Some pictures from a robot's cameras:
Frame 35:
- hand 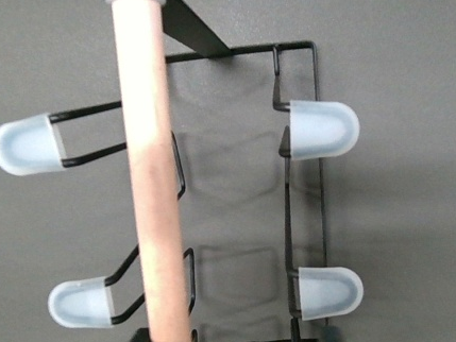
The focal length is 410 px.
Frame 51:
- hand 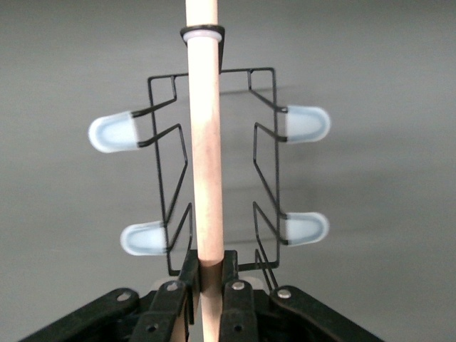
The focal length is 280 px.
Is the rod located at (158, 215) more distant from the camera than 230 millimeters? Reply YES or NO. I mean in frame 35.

NO

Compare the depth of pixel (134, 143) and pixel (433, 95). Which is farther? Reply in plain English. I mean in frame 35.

Looking at pixel (134, 143) and pixel (433, 95), the one further back is pixel (433, 95).

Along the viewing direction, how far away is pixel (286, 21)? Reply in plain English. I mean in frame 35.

The estimated depth of pixel (286, 21) from the camera is 285 millimeters.

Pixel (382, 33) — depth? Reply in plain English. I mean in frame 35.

The distance between the lens and pixel (382, 33) is 278 millimeters.

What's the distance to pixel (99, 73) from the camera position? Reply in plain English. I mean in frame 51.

Seen from the camera, pixel (99, 73) lies at a depth of 396 millimeters.

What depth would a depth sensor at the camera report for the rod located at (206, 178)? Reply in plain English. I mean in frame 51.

The depth of the rod located at (206, 178) is 131 millimeters.

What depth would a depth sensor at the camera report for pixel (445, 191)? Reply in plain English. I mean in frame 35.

The camera sees pixel (445, 191) at a depth of 286 millimeters.

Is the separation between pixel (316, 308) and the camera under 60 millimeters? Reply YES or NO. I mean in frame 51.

NO

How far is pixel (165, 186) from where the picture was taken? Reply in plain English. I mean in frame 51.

Relative to the camera, pixel (165, 186) sits at a depth of 439 millimeters.

